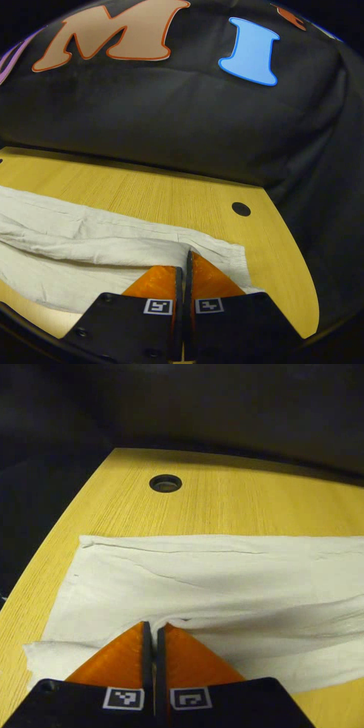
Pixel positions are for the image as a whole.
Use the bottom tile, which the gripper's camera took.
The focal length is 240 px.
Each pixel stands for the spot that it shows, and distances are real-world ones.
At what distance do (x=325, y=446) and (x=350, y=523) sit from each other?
0.217 metres

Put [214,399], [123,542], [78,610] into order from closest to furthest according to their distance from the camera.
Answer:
[78,610]
[123,542]
[214,399]

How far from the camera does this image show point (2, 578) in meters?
0.618

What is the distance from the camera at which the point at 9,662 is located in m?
0.159

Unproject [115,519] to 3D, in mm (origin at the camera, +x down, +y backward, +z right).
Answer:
(-41, -320, -93)

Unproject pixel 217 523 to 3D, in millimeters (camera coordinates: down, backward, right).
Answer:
(-34, -319, 49)

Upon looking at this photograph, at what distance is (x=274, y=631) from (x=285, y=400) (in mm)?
430

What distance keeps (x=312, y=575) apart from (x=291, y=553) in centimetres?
4.2

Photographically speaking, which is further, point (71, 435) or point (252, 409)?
point (71, 435)

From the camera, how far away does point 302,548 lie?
10.77 inches

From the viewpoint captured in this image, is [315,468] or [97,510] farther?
[315,468]

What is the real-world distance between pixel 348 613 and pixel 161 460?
0.443m

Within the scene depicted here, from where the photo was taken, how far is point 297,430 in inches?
15.49

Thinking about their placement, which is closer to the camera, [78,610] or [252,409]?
[78,610]

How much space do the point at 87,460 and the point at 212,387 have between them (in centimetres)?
38.4

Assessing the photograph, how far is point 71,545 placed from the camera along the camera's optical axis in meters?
0.281

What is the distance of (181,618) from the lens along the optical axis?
0.668 feet

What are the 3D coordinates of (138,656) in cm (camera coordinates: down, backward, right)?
(6.1, -10.1, -1.9)

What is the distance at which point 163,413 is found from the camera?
41.0 cm

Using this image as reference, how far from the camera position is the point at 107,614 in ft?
0.694

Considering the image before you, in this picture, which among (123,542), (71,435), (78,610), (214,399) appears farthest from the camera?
(71,435)

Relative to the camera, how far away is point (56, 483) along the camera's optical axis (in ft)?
1.819

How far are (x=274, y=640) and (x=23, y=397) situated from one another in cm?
66.4
